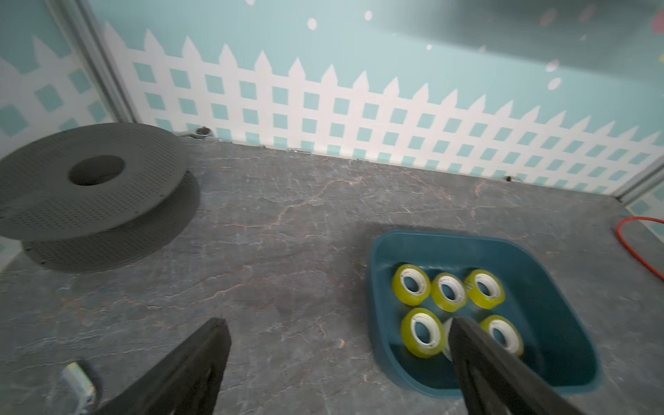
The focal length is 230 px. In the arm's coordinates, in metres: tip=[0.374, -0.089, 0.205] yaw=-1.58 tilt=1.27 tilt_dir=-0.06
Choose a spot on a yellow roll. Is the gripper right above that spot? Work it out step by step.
Yellow roll: at (487, 301)
Where the gripper would land: (304, 403)
Error right in the image ≈ 0.246 m
Error up in the image ≈ 0.105 m
Image right, in the arm's axes = (cos(yaw), sin(yaw)) = (cos(-1.58), sin(-1.58)) = (-0.009, -1.000)
Image up, in the arm's axes = (-sin(yaw), cos(yaw)) = (1.000, -0.009)
Move = error right · image right + error up · image up = 0.246 · (-0.009, -1.000) + 0.105 · (1.000, -0.009) = (0.103, -0.247) m
Target = tip + move = (0.374, -0.089) + (0.103, -0.247) = (0.477, -0.336) m
Distance to move = √(0.103² + (-0.247)²) = 0.268 m
Lined up (within 0.02 m)? 0.268 ≥ 0.02, so no
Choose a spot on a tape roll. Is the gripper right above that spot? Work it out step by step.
Tape roll: at (411, 297)
Where the gripper would land: (304, 403)
Error right in the image ≈ 0.132 m
Error up in the image ≈ 0.102 m
Image right, in the arm's axes = (cos(yaw), sin(yaw)) = (cos(-1.58), sin(-1.58)) = (-0.009, -1.000)
Image up, in the arm's axes = (-sin(yaw), cos(yaw)) = (1.000, -0.009)
Move = error right · image right + error up · image up = 0.132 · (-0.009, -1.000) + 0.102 · (1.000, -0.009) = (0.101, -0.133) m
Target = tip + move = (0.374, -0.089) + (0.101, -0.133) = (0.475, -0.222) m
Distance to move = √(0.101² + (-0.133)²) = 0.167 m
Lined up (within 0.02 m)? 0.167 ≥ 0.02, so no
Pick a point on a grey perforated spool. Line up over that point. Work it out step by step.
Grey perforated spool: at (107, 249)
Where the gripper would land: (304, 403)
Error right in the image ≈ -0.262 m
Error up in the image ≈ 0.138 m
Image right, in the arm's axes = (cos(yaw), sin(yaw)) = (cos(-1.58), sin(-1.58)) = (-0.009, -1.000)
Image up, in the arm's axes = (-sin(yaw), cos(yaw)) = (1.000, -0.009)
Move = error right · image right + error up · image up = -0.262 · (-0.009, -1.000) + 0.138 · (1.000, -0.009) = (0.140, 0.261) m
Target = tip + move = (0.374, -0.089) + (0.140, 0.261) = (0.514, 0.172) m
Distance to move = √(0.140² + 0.261²) = 0.296 m
Lined up before moving (within 0.02 m)? 0.296 ≥ 0.02, so no
